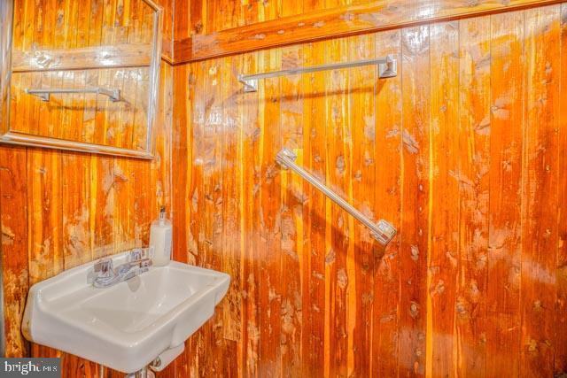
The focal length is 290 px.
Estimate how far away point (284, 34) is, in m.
1.024
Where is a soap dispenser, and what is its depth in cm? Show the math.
Location: (160, 239)
Endpoints: (160, 266), (161, 206)
Apparent size = sqrt((161 - 160)^2 + (266 - 206)^2) = 60 px
Real size ≈ 21.4 cm
Distance from the camera = focal length * real size / apparent size = 290 * 21.4 / 60 = 103.4 cm
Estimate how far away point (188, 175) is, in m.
1.176
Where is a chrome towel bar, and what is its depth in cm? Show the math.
Location: (382, 62)
Endpoints: (238, 80), (396, 62)
Apparent size = sqrt((396 - 238)^2 + (80 - 62)^2) = 159 px
Real size ≈ 50.1 cm
Distance from the camera = focal length * real size / apparent size = 290 * 50.1 / 159 = 91.4 cm
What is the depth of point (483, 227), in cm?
86.5
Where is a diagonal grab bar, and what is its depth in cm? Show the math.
Location: (376, 228)
Endpoints: (277, 153), (391, 239)
Apparent size = sqrt((391 - 277)^2 + (239 - 153)^2) = 143 px
Real size ≈ 44.3 cm
Distance from the camera = focal length * real size / apparent size = 290 * 44.3 / 143 = 89.8 cm
